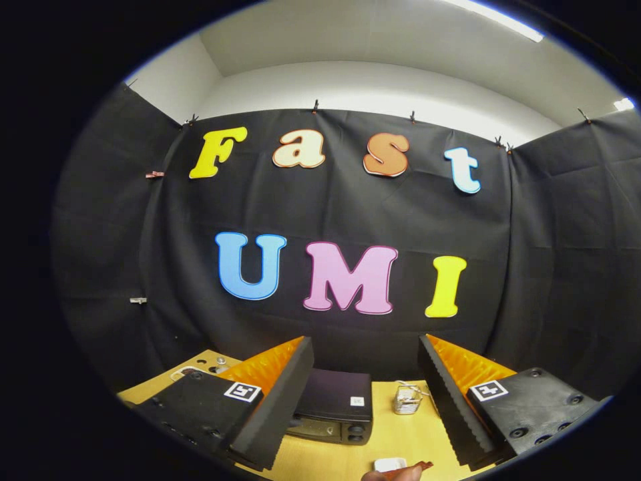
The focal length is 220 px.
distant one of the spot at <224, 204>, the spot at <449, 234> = the spot at <224, 204>
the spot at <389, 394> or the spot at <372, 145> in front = the spot at <389, 394>
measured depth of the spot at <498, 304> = 70.5 cm
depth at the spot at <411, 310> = 75.7 cm
